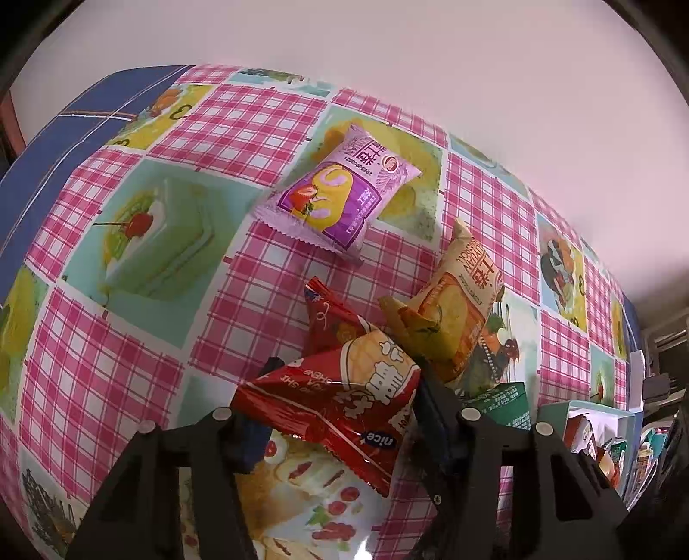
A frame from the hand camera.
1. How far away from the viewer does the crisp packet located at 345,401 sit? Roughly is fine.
I'd say 8 cm.
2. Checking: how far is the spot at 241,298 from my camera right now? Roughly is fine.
13 cm or so.
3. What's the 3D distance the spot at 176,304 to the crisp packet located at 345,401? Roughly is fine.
Somewhere around 10 cm.
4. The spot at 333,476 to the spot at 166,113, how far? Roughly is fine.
Approximately 32 cm.
